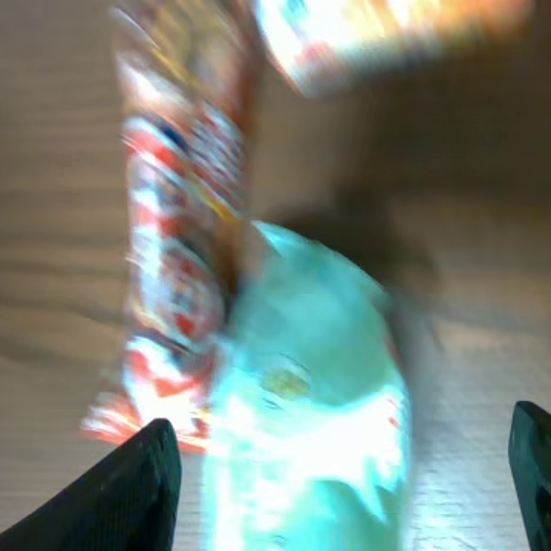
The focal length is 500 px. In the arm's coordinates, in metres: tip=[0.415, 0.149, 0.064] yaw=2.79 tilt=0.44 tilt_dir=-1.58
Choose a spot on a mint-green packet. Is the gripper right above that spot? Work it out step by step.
Mint-green packet: pixel (305, 391)
Going straight down, the gripper lands at: (354, 399)
Offset right in the picture ≈ -0.013 m
Offset up in the picture ≈ 0.003 m
Picture right, in the arm's axes = (cos(yaw), sin(yaw)) = (cos(2.79), sin(2.79)) = (-0.939, 0.344)
Picture up, in the arm's axes = (-sin(yaw), cos(yaw)) = (-0.344, -0.939)
Move = offset right × picture right + offset up × picture up = -0.013 × (-0.939, 0.344) + 0.003 × (-0.344, -0.939) = (0.011, -0.007) m
New position = tip + move = (0.415, 0.149) + (0.011, -0.007) = (0.426, 0.142) m
Length of the move = √(0.011² + (-0.007)²) = 0.013 m
Lined up (within 0.02 m)? 0.013 < 0.02, so yes
